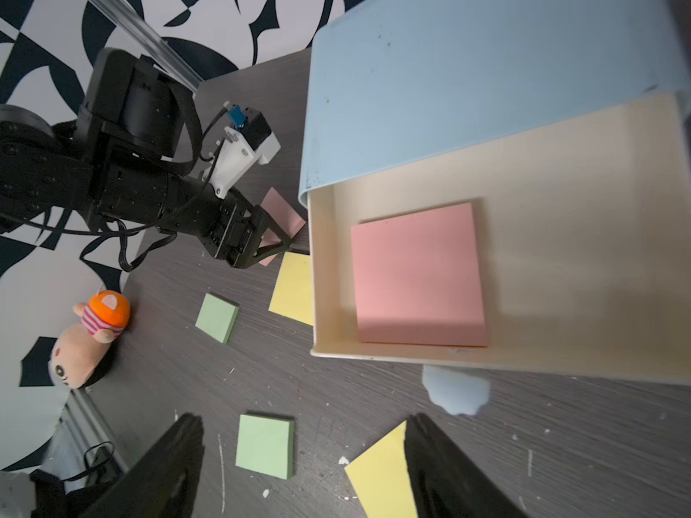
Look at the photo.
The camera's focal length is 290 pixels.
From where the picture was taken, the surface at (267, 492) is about 31.5cm away.
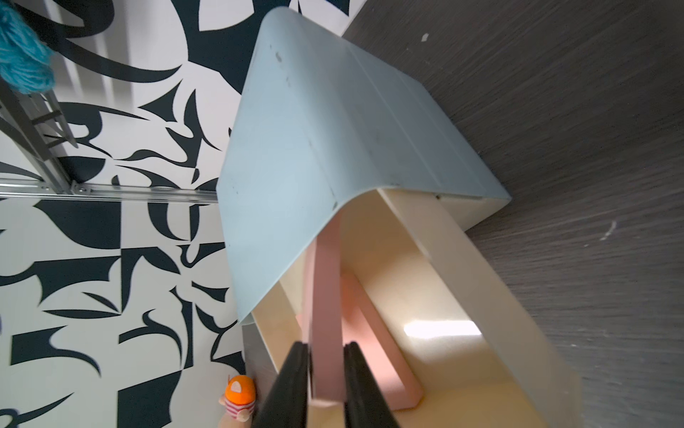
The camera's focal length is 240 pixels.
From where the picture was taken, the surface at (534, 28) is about 17.3cm away.
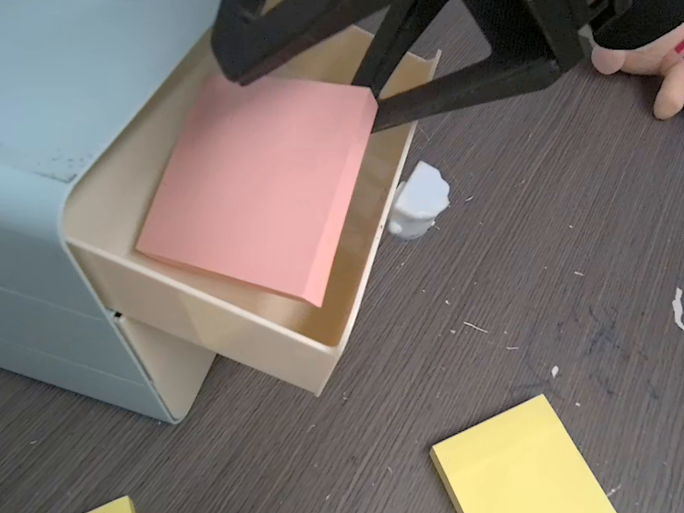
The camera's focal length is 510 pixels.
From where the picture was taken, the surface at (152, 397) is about 25.4cm away.
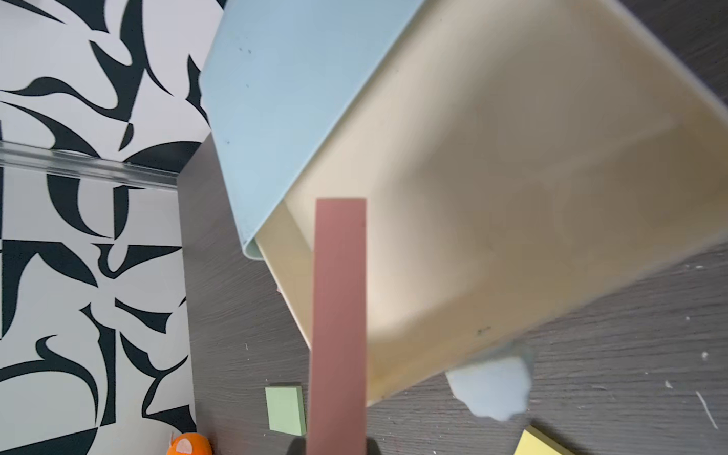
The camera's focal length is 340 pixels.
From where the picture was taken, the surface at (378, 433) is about 32.1cm away.
